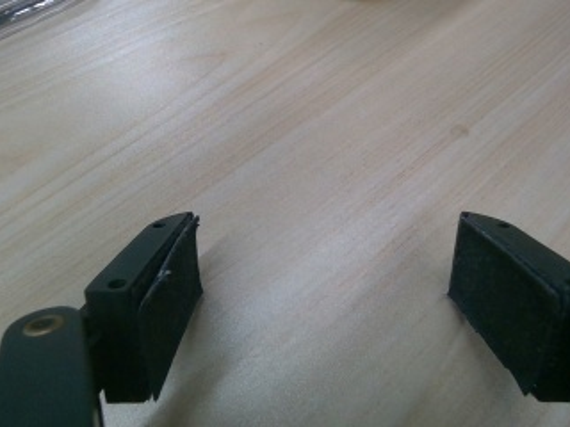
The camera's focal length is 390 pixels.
Q1. Camera-wise, pixel (168, 242) or pixel (558, 221), which is closer?
A1. Pixel (168, 242) is closer.

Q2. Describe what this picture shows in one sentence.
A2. Two gripper fingers are held apart over a mostly bare, light wood-grain surface, with small parts of other things just visible at the top edge.

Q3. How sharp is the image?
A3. It is somewhat soft and grainy, though the main shapes are still clear.

Q4. dist pixel (48, 264) to pixel (558, 221) in centimeters?
A4. I get 15.1 centimeters.

Q5. Is the wood grain at (312, 134) in excess of 21 centimeters from the lens?
A5. nope

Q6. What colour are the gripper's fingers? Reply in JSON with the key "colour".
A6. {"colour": "black"}

Q7. So how far is pixel (390, 392) from the wood grain at (312, 134) in centimeters?
A7. Around 8.3 centimeters.

